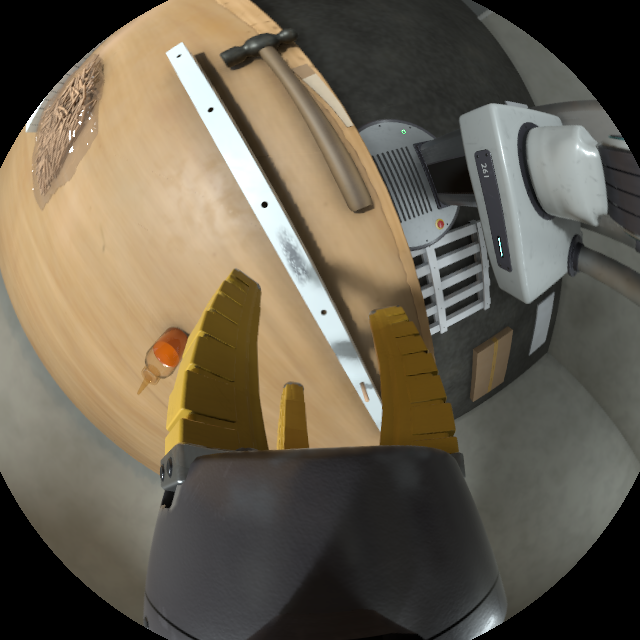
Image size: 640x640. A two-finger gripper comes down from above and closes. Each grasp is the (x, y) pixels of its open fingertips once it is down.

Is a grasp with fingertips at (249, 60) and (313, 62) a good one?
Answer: No

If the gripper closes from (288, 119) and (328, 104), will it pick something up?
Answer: Yes

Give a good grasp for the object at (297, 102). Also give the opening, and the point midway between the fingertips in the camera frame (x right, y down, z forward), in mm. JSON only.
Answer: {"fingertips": [[288, 116], [323, 100]], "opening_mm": 45, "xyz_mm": [-15, -235, 152]}

